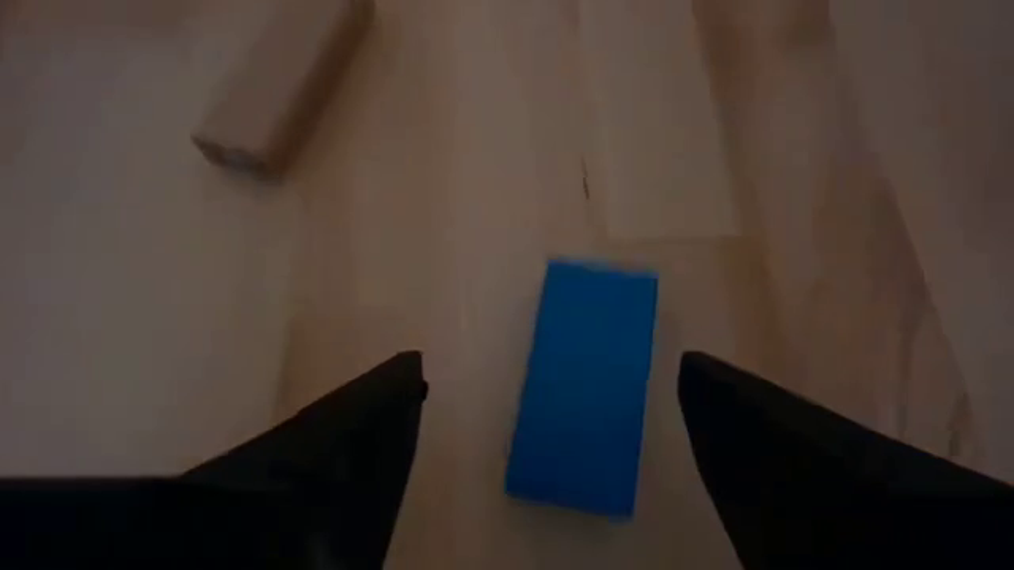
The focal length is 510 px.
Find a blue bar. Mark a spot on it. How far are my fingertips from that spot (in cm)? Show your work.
Where the fingertips would meet: at (558, 379), depth ≈ 11.0 cm
Blue bar: at (585, 388), depth ≈ 12.4 cm
Ahead = object depth - fingertip depth = 12.4 - 11.0 = 1.4 cm
Right of the fingertips ≈ 0.8 cm
Down from the fingertips ≈ 0.5 cm
Total distance = sqrt(ahead^2 + right^2 + down^2) = sqrt(1.4^2 + 0.8^2 + 0.5^2) = 1.7 cm
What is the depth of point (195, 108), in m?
0.169
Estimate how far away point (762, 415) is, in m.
0.078
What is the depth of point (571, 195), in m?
0.160
